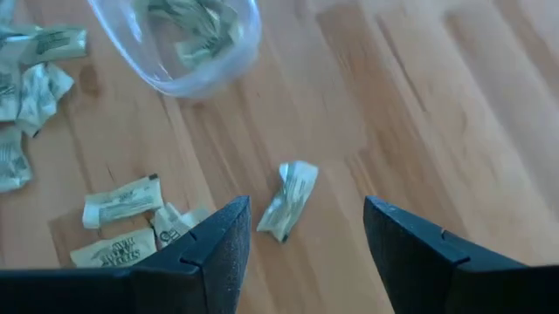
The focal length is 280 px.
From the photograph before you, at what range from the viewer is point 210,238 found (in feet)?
0.234

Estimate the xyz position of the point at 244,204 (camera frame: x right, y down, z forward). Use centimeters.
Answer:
(-1.3, 1.6, 9.8)

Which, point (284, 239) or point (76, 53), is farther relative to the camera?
point (76, 53)

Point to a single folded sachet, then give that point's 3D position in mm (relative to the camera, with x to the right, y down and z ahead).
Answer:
[288,199], at (4, 30, 210)

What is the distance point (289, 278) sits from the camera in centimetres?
20.6

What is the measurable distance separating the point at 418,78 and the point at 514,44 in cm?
7.7

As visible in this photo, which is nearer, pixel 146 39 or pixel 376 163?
pixel 376 163

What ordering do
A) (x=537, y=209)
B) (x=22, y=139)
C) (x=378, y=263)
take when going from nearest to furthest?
(x=378, y=263)
(x=537, y=209)
(x=22, y=139)

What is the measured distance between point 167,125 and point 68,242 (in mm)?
121

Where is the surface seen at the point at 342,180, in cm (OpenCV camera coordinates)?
(4.4, 1.7, 21.3)

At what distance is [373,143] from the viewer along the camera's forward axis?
0.215 metres

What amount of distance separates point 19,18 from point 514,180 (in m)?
0.433

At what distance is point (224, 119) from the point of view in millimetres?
227

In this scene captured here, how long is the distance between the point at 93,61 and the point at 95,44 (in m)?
0.015

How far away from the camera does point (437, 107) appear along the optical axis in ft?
0.706

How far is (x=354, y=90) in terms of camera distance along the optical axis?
22.2 centimetres

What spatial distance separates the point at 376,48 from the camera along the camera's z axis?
0.740ft

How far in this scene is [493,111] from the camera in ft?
0.693
